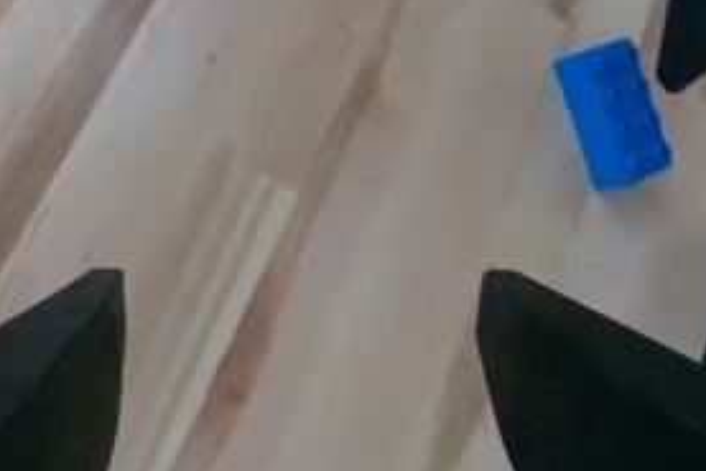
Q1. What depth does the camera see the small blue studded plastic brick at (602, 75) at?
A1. around 0.374 m

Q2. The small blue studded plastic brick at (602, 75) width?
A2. around 0.036 m

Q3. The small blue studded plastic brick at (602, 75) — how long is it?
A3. around 0.062 m

